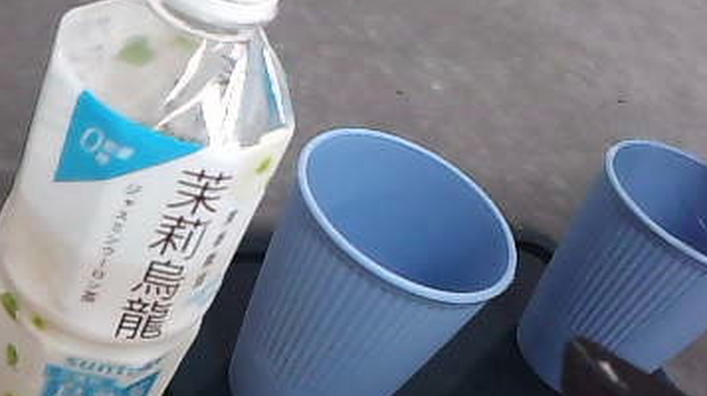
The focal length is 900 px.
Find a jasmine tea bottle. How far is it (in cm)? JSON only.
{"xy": [127, 270], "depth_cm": 22.2}
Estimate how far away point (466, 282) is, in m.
0.331
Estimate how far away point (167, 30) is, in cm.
20.2
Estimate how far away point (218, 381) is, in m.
0.366
